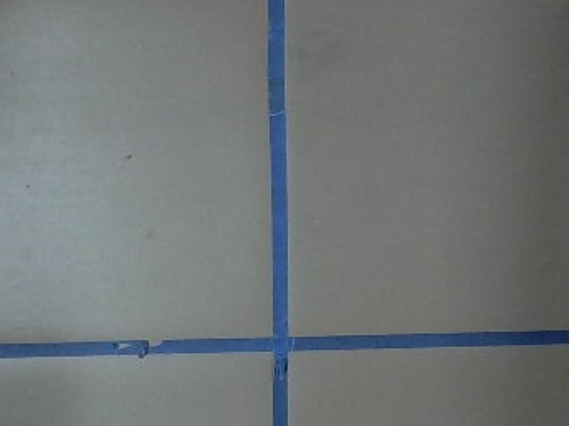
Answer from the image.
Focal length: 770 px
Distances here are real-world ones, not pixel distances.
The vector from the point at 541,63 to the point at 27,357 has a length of 15 in.
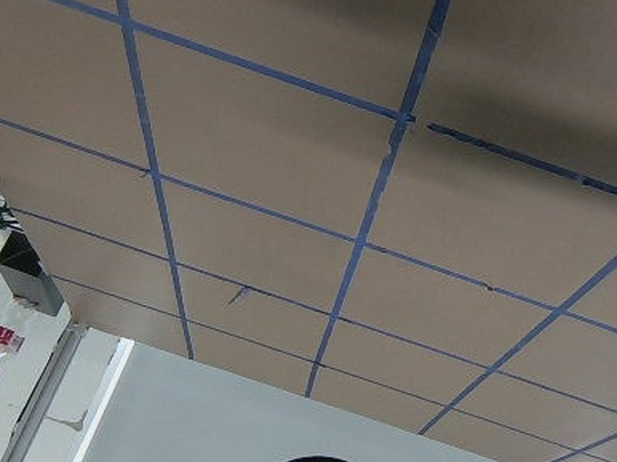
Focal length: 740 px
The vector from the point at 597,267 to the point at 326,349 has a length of 22 in.
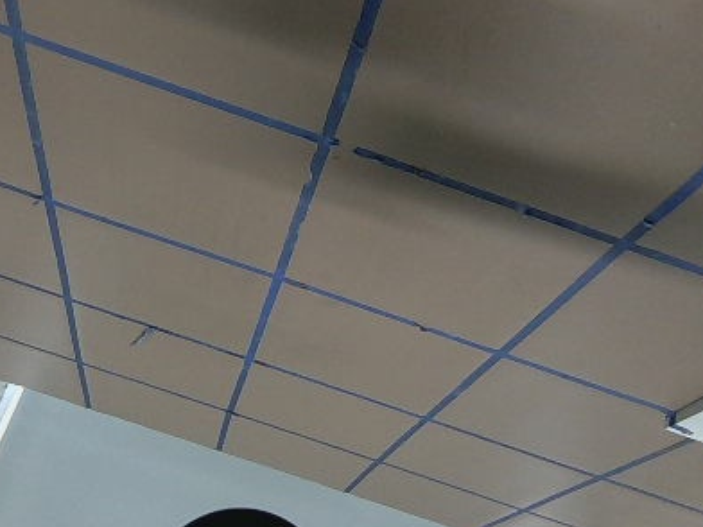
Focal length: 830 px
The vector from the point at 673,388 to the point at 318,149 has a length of 18 in.
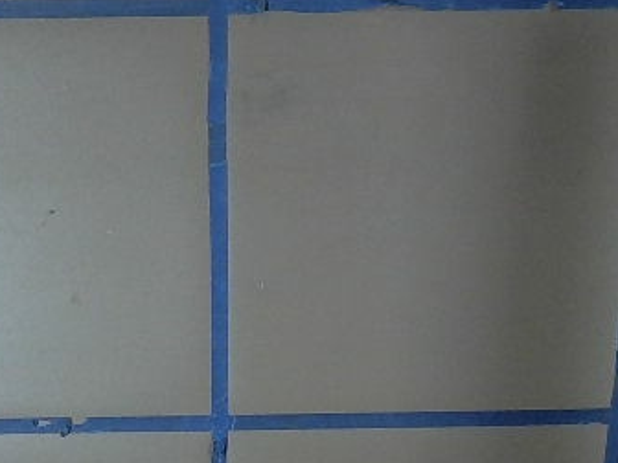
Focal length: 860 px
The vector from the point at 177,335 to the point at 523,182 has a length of 8 in.
